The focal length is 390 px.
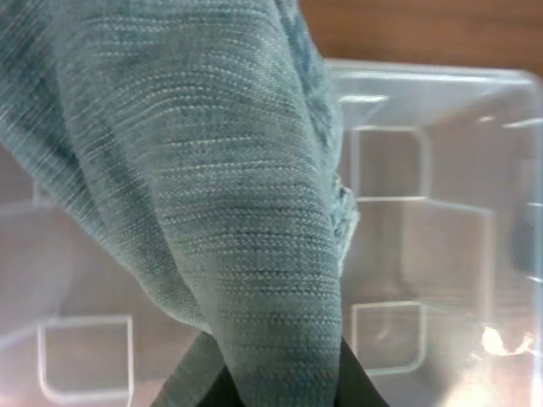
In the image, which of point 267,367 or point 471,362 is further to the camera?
point 471,362

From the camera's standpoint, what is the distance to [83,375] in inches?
13.80

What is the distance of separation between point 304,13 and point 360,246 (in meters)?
0.23

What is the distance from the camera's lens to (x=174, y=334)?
13.97 inches

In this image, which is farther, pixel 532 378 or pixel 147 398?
pixel 532 378

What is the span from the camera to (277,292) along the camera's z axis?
7.4 centimetres

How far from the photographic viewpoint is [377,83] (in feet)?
0.80

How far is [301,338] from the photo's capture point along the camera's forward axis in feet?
0.23

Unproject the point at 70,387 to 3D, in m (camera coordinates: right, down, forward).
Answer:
(-0.178, 0.163, 0.350)

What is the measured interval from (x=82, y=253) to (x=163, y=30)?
0.955ft

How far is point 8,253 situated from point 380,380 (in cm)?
35.9

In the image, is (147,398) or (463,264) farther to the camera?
(463,264)

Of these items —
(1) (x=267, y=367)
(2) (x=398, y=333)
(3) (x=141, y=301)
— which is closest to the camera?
(1) (x=267, y=367)

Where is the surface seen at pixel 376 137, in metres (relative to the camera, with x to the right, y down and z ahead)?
(0.103, -0.064, 0.368)

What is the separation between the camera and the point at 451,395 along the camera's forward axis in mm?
384

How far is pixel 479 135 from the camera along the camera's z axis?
378 mm

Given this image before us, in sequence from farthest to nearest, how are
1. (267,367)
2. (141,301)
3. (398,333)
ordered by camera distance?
(398,333) > (141,301) > (267,367)

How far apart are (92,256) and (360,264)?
0.801 feet

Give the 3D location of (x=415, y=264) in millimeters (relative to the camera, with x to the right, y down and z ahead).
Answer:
(145, 61, 375)

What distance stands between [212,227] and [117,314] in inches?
12.36

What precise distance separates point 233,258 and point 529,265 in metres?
0.42

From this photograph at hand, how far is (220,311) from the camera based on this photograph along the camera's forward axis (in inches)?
2.96

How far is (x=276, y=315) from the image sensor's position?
73 millimetres
